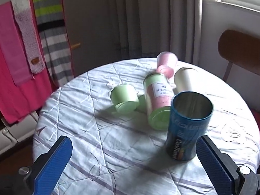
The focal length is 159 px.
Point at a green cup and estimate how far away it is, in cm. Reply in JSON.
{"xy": [125, 98], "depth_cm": 34.0}
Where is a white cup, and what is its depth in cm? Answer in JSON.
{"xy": [185, 79], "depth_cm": 36.1}
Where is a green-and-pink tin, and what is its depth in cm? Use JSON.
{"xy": [158, 103], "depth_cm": 29.4}
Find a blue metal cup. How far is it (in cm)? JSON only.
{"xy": [188, 126], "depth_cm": 20.0}
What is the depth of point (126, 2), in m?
1.072
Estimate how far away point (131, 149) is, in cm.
28.2
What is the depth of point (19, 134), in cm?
98.7
